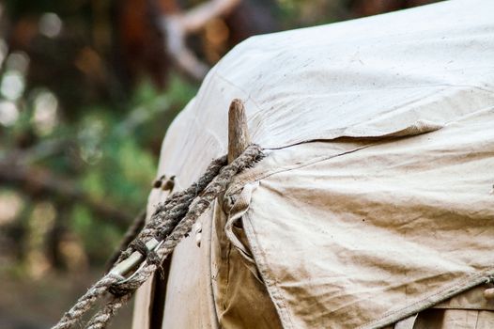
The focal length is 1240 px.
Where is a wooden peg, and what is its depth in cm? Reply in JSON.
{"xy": [237, 130], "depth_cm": 183.8}
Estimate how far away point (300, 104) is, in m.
1.92
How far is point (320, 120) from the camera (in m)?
1.84
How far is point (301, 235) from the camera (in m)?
1.70
